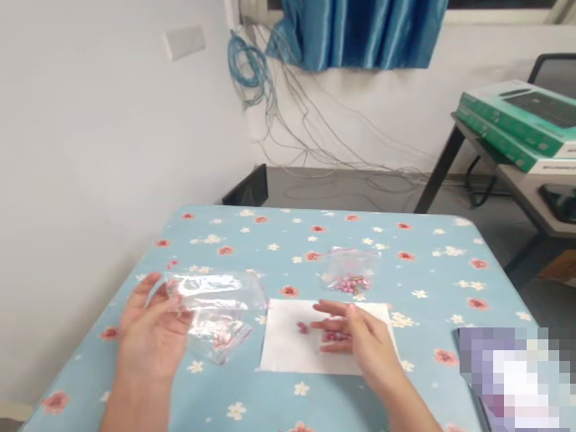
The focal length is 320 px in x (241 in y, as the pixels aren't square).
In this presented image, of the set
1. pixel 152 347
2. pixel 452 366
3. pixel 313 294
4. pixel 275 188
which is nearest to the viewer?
pixel 152 347

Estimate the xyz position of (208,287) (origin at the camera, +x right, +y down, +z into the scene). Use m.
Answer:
(-0.085, 0.102, 0.324)

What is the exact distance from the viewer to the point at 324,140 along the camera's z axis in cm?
215.2

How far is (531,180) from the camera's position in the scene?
67.7 centimetres

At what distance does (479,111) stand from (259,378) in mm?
1045

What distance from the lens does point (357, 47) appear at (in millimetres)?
1632

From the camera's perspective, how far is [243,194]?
139.1 centimetres

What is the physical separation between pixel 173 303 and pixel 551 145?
822 millimetres

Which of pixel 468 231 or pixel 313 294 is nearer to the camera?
pixel 313 294

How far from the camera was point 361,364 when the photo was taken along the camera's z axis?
292 millimetres

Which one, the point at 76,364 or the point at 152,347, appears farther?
the point at 76,364

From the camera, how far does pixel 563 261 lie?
129.4cm

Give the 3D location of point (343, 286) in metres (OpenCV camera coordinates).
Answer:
(0.082, 0.143, 0.460)

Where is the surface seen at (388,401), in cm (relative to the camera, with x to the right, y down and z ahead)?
(9.5, 23.4, 27.3)

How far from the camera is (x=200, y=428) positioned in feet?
0.962

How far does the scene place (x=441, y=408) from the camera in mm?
310

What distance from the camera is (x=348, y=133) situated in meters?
2.115

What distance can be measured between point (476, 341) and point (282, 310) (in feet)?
0.831

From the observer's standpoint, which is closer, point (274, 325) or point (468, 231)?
point (274, 325)

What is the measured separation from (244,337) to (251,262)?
17.7 cm

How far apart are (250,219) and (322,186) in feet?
4.921

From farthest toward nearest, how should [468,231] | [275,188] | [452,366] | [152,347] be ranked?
[275,188], [468,231], [452,366], [152,347]

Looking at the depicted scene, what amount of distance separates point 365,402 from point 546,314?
129.8 centimetres
